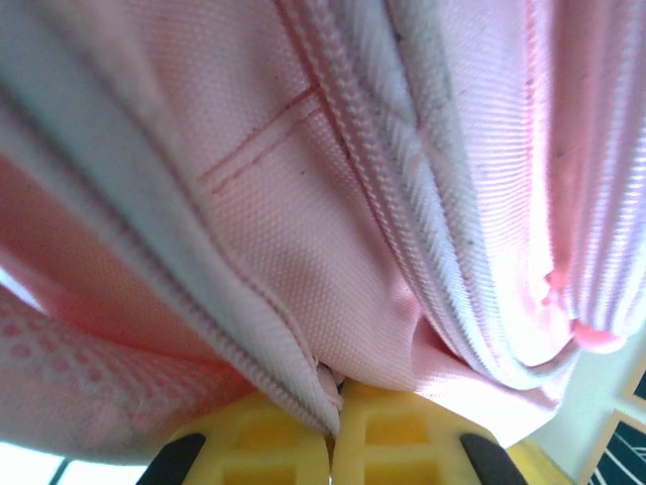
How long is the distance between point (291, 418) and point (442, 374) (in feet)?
0.13

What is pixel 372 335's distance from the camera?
7.6 cm

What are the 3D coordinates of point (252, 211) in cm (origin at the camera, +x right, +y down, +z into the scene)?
(-1.1, -0.5, 6.2)

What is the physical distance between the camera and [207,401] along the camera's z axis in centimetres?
7.5

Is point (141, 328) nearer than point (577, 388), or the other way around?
point (141, 328)

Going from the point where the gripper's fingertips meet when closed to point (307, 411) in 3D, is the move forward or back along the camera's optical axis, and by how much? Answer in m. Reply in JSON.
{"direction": "back", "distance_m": 0.023}

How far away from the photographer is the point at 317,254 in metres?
0.07

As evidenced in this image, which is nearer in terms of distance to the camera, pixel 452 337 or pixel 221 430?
pixel 221 430

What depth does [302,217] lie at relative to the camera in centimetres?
6.5

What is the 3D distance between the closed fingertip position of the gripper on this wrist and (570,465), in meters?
0.67

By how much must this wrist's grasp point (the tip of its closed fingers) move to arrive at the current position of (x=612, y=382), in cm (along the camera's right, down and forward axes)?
(43.1, 17.0, 49.4)

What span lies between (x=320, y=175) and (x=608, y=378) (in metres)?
0.71

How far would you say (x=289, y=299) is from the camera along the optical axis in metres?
0.07

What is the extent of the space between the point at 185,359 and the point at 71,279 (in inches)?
0.97

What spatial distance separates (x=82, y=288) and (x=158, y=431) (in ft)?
0.09

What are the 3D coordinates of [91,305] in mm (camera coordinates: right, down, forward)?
(-41, 11, 70)

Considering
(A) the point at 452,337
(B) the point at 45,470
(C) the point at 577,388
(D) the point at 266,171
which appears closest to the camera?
(D) the point at 266,171

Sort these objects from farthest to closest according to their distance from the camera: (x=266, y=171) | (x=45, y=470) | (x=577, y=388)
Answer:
(x=577, y=388) > (x=45, y=470) > (x=266, y=171)

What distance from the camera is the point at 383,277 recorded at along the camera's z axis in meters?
0.08

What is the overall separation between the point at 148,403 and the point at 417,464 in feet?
0.15

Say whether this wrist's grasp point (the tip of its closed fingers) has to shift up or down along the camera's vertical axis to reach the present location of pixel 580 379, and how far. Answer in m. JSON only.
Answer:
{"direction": "down", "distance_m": 0.173}

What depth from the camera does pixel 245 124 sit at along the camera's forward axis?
0.06 m

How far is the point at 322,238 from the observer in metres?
0.07

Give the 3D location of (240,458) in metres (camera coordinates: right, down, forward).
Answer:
(-0.012, 0.031, 0.058)

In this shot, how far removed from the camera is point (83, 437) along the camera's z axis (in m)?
0.07
